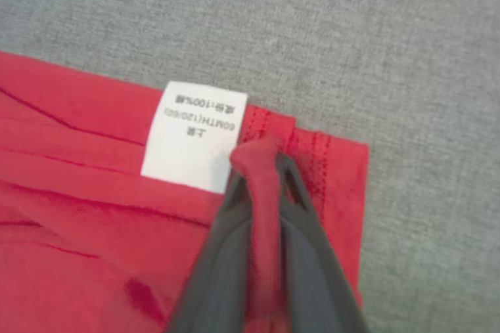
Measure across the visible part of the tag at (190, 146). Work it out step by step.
Real size ≈ 3.2 cm
Edges: (182, 183), (205, 85)
Apparent size = √((205 - 182)² + (183 - 85)²) = 101 px
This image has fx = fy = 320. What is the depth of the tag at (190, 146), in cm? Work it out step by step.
Depth = focal length × real size / apparent size = 320 × 3.2 / 101 = 10.1 cm
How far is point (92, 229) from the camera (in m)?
0.099
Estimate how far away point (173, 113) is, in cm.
10.1
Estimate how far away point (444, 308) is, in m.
0.099
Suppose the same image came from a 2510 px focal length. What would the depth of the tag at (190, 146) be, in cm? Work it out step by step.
Depth = focal length × real size / apparent size = 2510 × 3.2 / 101 = 79.5 cm
